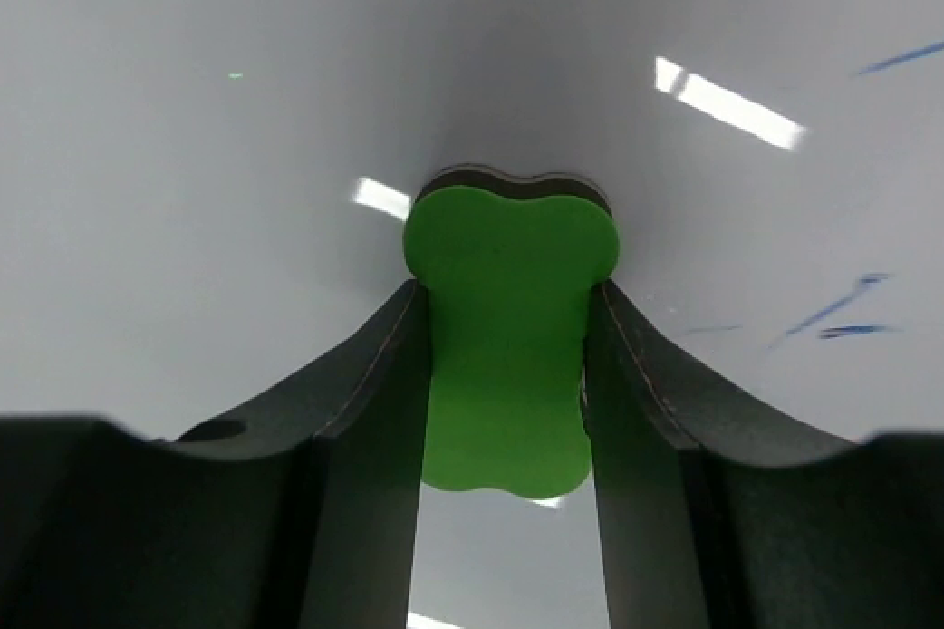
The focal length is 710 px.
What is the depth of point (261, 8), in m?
0.137
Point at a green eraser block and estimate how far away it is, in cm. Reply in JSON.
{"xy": [508, 265], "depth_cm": 13.9}
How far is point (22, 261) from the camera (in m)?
0.162
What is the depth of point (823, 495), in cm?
4.0
